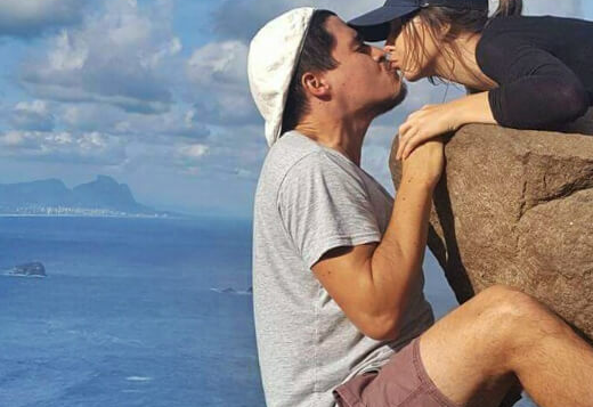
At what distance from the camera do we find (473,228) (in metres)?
4.18

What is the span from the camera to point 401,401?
150 inches

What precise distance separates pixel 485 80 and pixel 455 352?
1297 millimetres

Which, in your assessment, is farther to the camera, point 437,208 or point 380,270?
point 437,208

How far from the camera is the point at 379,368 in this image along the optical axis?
4069 millimetres

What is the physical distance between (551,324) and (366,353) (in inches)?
29.4

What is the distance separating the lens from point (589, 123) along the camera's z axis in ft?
13.5

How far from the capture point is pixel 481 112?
4.06m

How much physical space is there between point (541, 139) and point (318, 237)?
906 mm

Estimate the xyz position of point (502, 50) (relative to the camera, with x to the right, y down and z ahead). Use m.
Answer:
(0.80, -0.59, 4.15)

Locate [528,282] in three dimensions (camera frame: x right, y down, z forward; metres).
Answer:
(0.88, 0.30, 4.09)

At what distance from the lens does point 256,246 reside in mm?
4115

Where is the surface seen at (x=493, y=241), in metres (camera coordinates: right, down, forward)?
(0.75, 0.14, 4.13)

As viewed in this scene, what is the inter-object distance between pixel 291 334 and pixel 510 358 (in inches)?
34.0

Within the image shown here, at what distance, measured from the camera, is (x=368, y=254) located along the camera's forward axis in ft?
12.5

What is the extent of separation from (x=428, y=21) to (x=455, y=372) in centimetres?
147

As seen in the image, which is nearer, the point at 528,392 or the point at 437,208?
the point at 528,392

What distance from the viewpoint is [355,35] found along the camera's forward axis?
14.4ft

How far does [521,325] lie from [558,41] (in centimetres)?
127

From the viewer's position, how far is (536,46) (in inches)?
165
